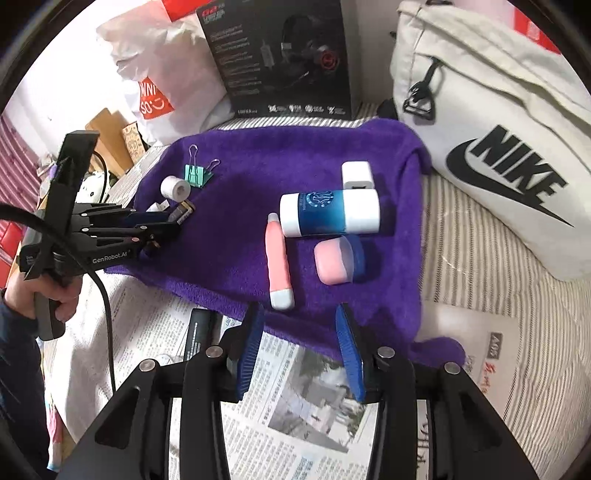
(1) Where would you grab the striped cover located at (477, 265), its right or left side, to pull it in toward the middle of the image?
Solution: left
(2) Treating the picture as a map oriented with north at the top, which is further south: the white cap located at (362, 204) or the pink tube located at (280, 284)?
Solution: the pink tube
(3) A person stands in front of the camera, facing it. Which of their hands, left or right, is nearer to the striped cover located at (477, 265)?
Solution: left
